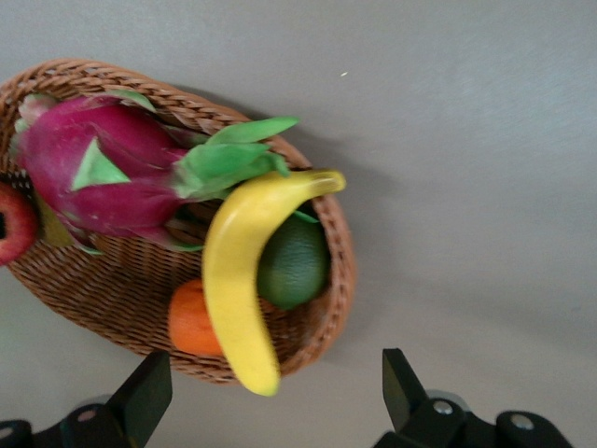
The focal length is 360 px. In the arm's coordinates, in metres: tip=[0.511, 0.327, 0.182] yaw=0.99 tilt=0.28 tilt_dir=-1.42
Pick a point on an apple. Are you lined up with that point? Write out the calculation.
Apple: pixel (17, 214)
Where the gripper would land: (316, 260)
Offset right in the image ≈ -0.253 m
Offset up in the image ≈ 0.028 m
Image right, in the arm's axes = (cos(yaw), sin(yaw)) = (cos(0.99), sin(0.99)) = (0.549, 0.836)
Image up, in the arm's axes = (-sin(yaw), cos(yaw)) = (-0.836, 0.549)
Move = offset right × image right + offset up × image up = -0.253 × (0.549, 0.836) + 0.028 × (-0.836, 0.549) = (-0.162, -0.196) m
New position = tip + move = (0.511, 0.327) + (-0.162, -0.196) = (0.349, 0.131) m
Distance to move = √((-0.162)² + (-0.196)²) = 0.254 m
Lined up (within 0.02 m)? 0.254 ≥ 0.02, so no
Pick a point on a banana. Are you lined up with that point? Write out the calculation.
Banana: pixel (256, 209)
Where the gripper would land: (316, 260)
Offset right in the image ≈ -0.035 m
Offset up in the image ≈ 0.046 m
Image right, in the arm's axes = (cos(yaw), sin(yaw)) = (cos(0.99), sin(0.99)) = (0.549, 0.836)
Image up, in the arm's axes = (-sin(yaw), cos(yaw)) = (-0.836, 0.549)
Move = offset right × image right + offset up × image up = -0.035 × (0.549, 0.836) + 0.046 × (-0.836, 0.549) = (-0.058, -0.004) m
New position = tip + move = (0.511, 0.327) + (-0.058, -0.004) = (0.453, 0.323) m
Distance to move = √((-0.058)² + (-0.004)²) = 0.058 m
Lined up (within 0.02 m)? 0.058 ≥ 0.02, so no
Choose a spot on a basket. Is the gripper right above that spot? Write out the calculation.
Basket: pixel (115, 294)
Where the gripper would land: (316, 260)
Offset right in the image ≈ -0.215 m
Offset up in the image ≈ -0.069 m
Image right, in the arm's axes = (cos(yaw), sin(yaw)) = (cos(0.99), sin(0.99)) = (0.549, 0.836)
Image up, in the arm's axes = (-sin(yaw), cos(yaw)) = (-0.836, 0.549)
Move = offset right × image right + offset up × image up = -0.215 × (0.549, 0.836) + (-0.069) × (-0.836, 0.549) = (-0.060, -0.218) m
New position = tip + move = (0.511, 0.327) + (-0.060, -0.218) = (0.451, 0.109) m
Distance to move = √((-0.060)² + (-0.218)²) = 0.226 m
Lined up (within 0.02 m)? 0.226 ≥ 0.02, so no
